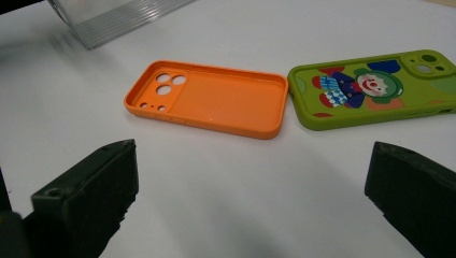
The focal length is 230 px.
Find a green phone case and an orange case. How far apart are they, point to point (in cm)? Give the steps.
Green phone case: at (379, 88), depth ~ 20.8 cm
Orange case: at (222, 99), depth ~ 23.3 cm
Gap in the image plane ~ 14.1 cm
Depth gap = 23.3 - 20.8 = 2.5 cm
Distance = sqrt(gap in the image plane**2 + depth gap**2) = sqrt(14.1**2 + 2.5**2) = 14.3 cm
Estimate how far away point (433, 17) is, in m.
0.281
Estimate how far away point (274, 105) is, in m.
0.220
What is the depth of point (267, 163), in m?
0.184
